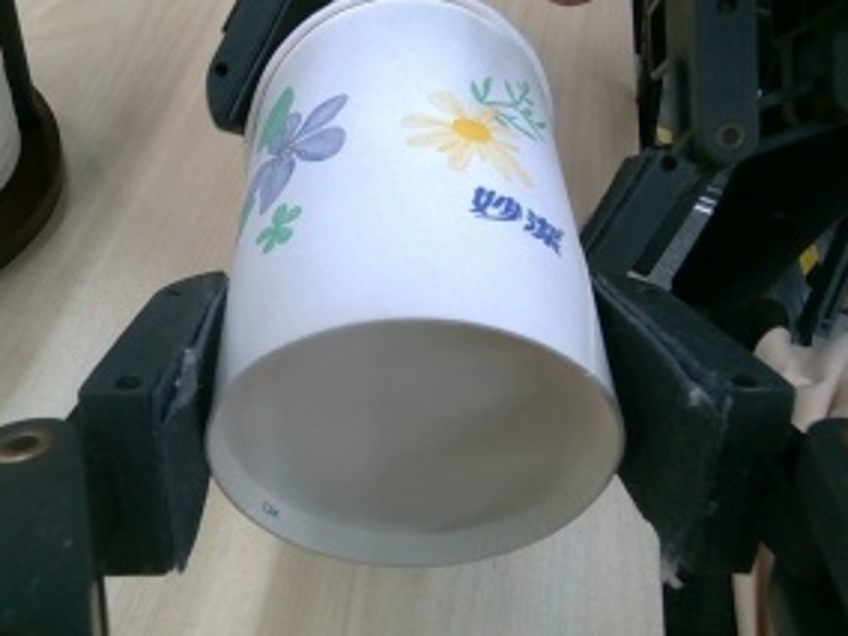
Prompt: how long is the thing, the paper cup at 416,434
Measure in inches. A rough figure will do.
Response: 3

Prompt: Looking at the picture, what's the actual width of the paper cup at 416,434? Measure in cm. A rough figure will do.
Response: 5

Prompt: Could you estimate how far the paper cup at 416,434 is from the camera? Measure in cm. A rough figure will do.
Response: 8

